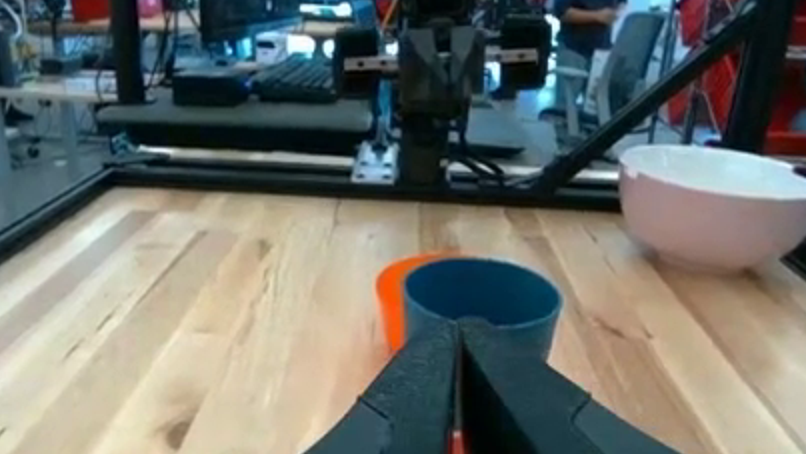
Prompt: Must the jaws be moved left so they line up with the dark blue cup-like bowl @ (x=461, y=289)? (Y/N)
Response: N

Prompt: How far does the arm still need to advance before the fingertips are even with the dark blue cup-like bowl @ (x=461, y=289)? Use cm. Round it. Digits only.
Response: 23

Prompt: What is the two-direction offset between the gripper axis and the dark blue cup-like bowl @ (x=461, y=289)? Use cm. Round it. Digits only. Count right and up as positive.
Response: 2, -9

